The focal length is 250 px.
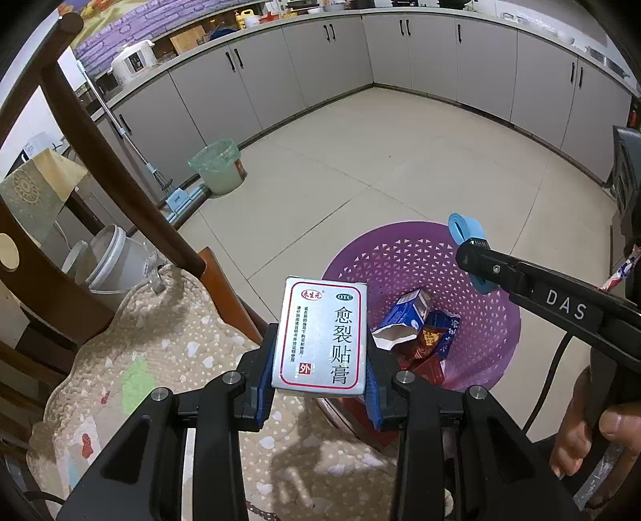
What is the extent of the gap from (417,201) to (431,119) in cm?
83.5

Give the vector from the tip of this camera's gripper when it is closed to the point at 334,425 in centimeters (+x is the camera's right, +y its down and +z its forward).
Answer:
(1.2, 8.6, 2.9)

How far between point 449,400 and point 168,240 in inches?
11.26

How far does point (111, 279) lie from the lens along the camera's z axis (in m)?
0.625

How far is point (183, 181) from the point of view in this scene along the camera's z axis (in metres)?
1.291

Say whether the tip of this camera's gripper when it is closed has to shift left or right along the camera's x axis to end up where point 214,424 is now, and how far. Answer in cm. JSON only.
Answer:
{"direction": "left", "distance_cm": 2.8}

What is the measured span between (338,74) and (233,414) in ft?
6.839

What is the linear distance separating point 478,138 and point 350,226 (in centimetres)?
99.9

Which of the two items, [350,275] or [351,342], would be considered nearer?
[351,342]

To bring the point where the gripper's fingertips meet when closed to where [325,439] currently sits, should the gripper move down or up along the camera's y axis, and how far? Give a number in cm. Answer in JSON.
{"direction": "down", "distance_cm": 9.3}

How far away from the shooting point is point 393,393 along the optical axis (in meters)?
0.070

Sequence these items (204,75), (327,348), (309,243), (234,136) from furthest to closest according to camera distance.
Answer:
(234,136) → (204,75) → (309,243) → (327,348)

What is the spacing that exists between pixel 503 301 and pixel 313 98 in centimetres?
183.3

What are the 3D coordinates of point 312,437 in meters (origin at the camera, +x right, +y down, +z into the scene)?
(-0.005, 0.128, 0.154)

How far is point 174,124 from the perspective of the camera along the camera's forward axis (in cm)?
103.6

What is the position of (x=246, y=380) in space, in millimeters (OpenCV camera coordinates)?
(-25, 38, 75)

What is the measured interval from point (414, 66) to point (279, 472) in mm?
2156

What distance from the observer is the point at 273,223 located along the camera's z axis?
0.961m

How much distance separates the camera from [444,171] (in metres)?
0.933

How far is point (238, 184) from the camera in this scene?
117.0 cm

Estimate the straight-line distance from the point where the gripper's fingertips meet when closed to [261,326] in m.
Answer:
0.353

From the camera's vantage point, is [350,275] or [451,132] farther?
[451,132]

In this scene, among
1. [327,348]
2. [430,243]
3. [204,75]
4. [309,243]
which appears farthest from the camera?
[204,75]

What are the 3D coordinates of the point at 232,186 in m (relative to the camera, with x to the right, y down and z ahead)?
(-0.439, -0.410, 1.154)

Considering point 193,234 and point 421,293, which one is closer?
point 421,293

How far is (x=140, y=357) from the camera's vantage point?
23.9 cm

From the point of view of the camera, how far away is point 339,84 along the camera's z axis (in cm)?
153.8
